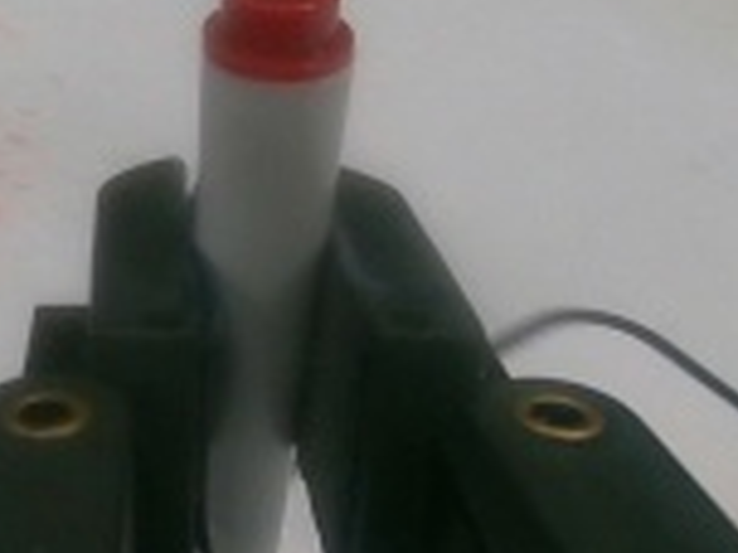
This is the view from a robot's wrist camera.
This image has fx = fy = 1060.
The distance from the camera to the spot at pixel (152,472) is 8 centimetres.
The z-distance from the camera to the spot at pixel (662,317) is 24 centimetres.
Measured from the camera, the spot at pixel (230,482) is 10 centimetres away.
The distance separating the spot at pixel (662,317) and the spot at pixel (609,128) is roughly 7 centimetres.
